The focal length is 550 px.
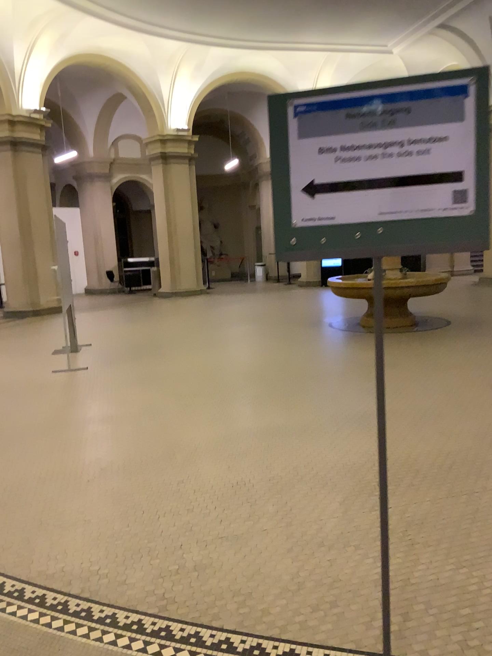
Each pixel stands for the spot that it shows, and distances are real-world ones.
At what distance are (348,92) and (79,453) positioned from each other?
3.44m

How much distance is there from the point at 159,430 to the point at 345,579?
236cm

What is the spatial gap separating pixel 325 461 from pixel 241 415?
1.21 m

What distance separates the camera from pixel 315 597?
7.38 ft

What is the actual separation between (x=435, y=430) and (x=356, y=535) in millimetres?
1634

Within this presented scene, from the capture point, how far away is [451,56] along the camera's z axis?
1481 mm

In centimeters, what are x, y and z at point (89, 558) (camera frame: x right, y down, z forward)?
(-74, 114, 262)

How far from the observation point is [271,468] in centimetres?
355

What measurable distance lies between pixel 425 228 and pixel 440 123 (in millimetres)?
237

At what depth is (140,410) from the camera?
4.94m

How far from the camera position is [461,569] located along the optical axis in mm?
2389

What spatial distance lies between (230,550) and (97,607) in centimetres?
66

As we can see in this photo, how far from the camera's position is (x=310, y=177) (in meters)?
1.33

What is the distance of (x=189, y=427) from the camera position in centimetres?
444

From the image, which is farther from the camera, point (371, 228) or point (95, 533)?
point (95, 533)

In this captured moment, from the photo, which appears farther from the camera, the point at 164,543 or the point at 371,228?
the point at 164,543

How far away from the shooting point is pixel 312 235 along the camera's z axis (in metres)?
1.33

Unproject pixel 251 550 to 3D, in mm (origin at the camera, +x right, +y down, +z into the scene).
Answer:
(30, 1103, 2615)

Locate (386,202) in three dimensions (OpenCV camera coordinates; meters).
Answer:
(0.34, -0.28, 1.30)

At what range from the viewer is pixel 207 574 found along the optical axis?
96.7 inches
